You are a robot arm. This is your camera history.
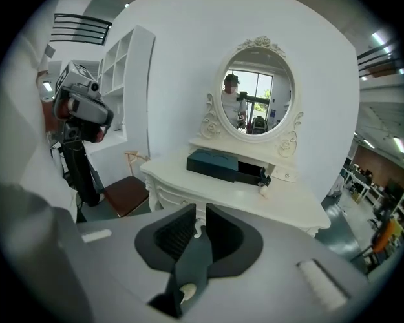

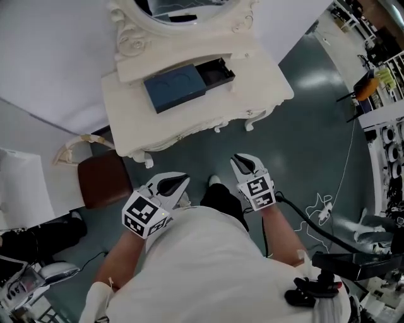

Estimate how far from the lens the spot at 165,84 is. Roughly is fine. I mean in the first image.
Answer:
29 in
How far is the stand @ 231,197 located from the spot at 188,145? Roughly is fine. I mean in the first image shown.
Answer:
24 in
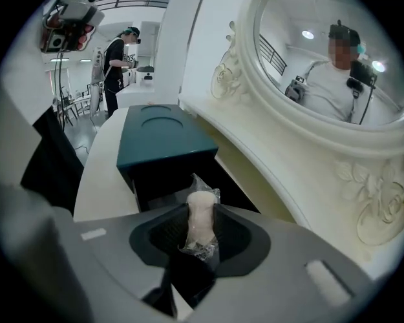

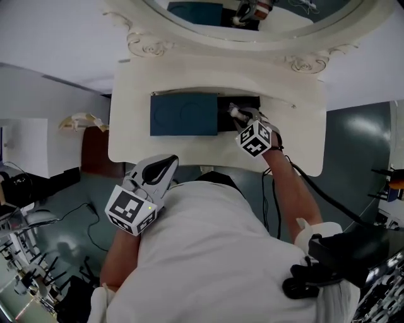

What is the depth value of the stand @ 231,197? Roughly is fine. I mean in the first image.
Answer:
15 in
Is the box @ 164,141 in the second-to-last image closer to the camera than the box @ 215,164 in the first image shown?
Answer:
Yes
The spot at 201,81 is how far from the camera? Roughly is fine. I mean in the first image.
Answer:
24 in
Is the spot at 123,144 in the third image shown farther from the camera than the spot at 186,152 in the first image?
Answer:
No
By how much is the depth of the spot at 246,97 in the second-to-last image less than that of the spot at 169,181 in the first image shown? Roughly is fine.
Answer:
8 in
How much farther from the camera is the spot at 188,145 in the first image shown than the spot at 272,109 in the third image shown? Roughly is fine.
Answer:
27 in
